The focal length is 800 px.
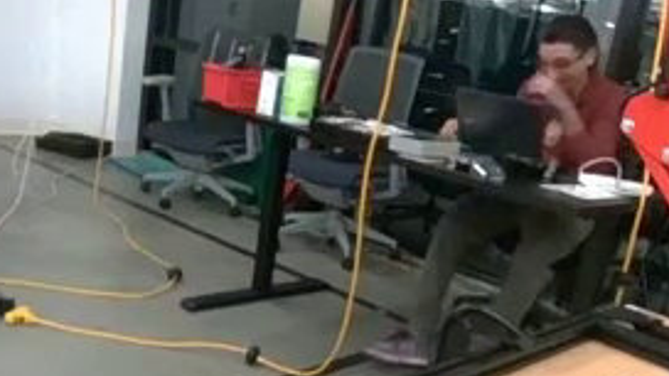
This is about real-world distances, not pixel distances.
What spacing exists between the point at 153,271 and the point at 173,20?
2159 millimetres

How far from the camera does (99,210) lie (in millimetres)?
3916

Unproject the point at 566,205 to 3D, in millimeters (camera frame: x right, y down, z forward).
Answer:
(584, 47, 2003)

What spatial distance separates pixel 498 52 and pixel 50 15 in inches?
94.49

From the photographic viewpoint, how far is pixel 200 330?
266.6cm

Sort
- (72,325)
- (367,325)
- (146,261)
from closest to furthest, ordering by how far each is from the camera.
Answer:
1. (72,325)
2. (367,325)
3. (146,261)

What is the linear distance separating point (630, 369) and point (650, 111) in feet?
0.920

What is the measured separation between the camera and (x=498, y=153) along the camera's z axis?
245.8cm

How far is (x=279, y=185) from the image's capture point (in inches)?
117.02

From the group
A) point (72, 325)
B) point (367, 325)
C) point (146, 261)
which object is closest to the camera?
point (72, 325)

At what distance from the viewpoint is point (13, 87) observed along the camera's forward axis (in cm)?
439.3

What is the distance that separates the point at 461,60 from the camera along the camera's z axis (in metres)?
3.816

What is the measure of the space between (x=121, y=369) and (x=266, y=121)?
0.876m

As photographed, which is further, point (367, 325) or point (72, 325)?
point (367, 325)

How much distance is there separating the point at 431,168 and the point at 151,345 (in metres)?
1.055

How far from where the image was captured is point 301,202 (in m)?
3.873

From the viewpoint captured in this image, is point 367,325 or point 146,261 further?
point 146,261

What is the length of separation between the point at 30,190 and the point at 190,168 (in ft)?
2.647

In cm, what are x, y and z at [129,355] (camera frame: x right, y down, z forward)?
(-62.7, 51.2, 239.2)

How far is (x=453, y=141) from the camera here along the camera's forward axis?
255.3 centimetres

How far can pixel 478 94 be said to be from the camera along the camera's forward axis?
260.9 cm

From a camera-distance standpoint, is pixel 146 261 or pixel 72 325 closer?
pixel 72 325

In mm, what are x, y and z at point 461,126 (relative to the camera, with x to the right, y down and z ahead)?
(411, -192, 2627)
